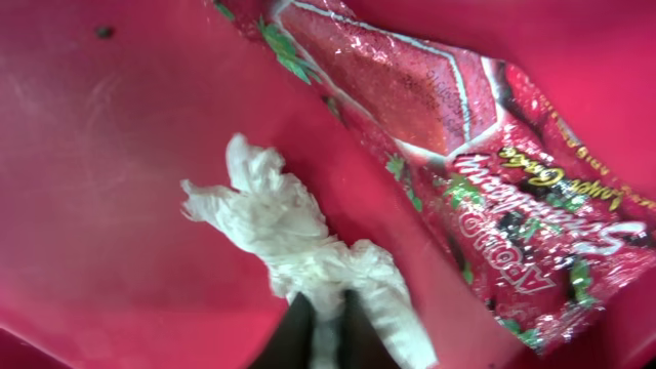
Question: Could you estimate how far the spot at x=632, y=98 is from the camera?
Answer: 9 centimeters.

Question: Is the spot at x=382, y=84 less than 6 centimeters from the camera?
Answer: No.

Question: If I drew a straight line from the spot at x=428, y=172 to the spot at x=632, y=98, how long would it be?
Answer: 6 centimeters.

